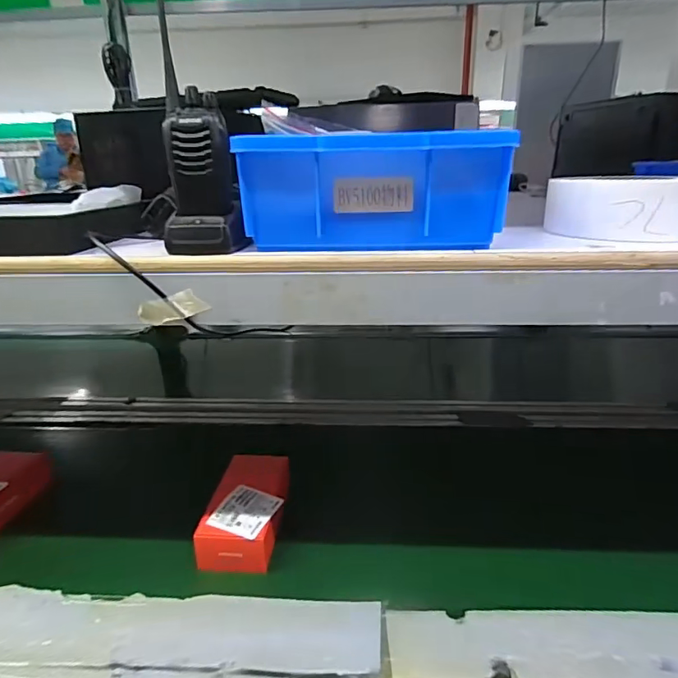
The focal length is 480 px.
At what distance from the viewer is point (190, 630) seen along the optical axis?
528mm

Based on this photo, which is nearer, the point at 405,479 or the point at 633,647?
the point at 633,647

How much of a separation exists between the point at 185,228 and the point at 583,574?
76.6cm

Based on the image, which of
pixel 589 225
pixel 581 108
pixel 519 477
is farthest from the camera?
pixel 581 108

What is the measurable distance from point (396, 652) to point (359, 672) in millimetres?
45

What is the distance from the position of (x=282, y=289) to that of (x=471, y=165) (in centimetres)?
19.7

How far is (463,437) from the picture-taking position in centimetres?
89.9

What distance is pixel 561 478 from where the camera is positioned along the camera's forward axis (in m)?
0.796

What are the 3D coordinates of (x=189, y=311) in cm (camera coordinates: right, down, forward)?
(-13.9, -2.6, 44.6)

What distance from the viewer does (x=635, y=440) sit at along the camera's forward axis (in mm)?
731

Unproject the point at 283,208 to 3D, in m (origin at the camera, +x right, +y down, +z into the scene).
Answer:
(-0.049, -0.115, 0.424)

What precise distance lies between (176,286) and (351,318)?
16.5cm

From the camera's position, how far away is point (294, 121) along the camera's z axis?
461mm

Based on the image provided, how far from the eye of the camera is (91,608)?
1.811ft

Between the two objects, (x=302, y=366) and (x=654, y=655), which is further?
(x=302, y=366)

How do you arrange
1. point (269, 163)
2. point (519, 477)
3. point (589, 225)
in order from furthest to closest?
point (519, 477) > point (589, 225) > point (269, 163)

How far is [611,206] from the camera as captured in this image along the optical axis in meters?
0.463

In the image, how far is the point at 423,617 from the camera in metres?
0.547

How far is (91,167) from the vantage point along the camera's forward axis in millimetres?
1024

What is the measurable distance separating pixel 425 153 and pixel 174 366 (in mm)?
1279

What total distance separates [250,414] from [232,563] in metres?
0.523

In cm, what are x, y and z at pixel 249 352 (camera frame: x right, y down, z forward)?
(-30.0, 4.6, 161.4)
